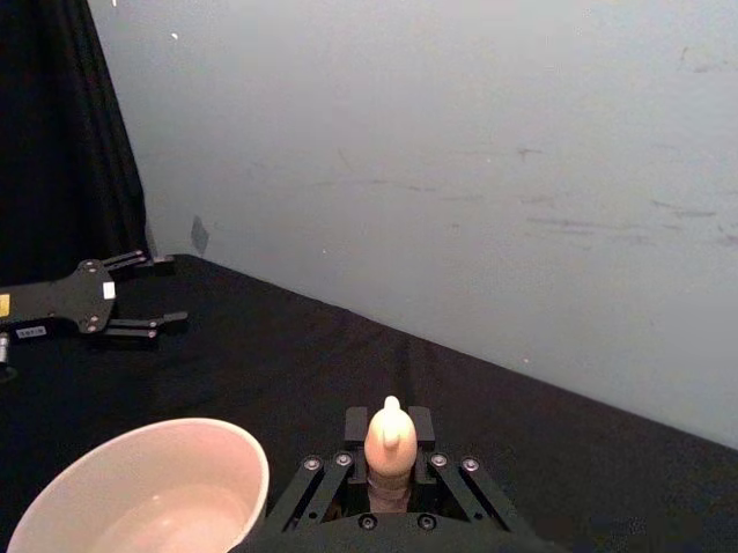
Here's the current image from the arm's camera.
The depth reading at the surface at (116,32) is 31.4 in.
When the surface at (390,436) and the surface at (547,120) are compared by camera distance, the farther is the surface at (547,120).
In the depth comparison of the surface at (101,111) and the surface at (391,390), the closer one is the surface at (391,390).
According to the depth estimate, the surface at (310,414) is 16.4 in from the camera.
